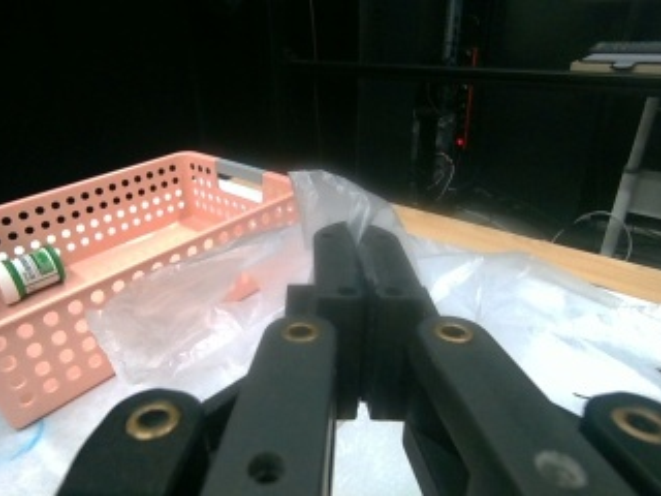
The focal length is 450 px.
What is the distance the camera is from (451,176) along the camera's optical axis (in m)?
2.022

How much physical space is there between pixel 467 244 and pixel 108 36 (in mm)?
1094

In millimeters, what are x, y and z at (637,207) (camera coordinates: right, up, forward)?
(1006, 132, 1500)

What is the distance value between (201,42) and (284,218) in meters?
1.295

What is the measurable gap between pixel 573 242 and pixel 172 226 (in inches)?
63.53

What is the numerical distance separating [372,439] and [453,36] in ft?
6.482

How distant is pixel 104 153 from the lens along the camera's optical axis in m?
1.185

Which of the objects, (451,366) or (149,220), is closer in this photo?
(451,366)

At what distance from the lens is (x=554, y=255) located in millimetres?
479

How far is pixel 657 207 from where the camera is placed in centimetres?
147.0

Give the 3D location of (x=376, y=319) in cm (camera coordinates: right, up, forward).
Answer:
(0.8, -1.3, 8.1)

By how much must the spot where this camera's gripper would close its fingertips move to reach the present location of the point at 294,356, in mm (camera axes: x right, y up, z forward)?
(-10, -10, -46)

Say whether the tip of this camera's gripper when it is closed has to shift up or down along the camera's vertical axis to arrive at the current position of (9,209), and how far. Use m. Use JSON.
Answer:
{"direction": "up", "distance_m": 0.042}

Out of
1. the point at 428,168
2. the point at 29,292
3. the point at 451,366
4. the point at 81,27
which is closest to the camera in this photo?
the point at 451,366

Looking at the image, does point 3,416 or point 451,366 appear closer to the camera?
point 451,366

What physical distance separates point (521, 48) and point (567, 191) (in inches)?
23.38

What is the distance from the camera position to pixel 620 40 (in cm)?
159.1

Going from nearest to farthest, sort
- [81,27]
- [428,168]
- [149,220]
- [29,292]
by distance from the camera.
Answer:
1. [29,292]
2. [149,220]
3. [81,27]
4. [428,168]

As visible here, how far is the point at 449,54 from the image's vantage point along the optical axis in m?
1.939

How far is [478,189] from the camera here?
202.8 centimetres

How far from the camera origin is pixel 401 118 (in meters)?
1.644

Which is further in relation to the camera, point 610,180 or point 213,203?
point 610,180

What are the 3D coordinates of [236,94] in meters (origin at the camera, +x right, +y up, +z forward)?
(-0.334, 0.546, 1.581)

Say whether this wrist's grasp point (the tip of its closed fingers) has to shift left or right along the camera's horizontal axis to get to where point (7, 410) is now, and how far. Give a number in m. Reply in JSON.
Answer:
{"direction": "left", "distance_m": 0.206}

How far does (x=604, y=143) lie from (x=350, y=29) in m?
0.945

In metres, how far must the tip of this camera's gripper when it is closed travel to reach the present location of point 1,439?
0.294

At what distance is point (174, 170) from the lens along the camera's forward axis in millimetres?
549
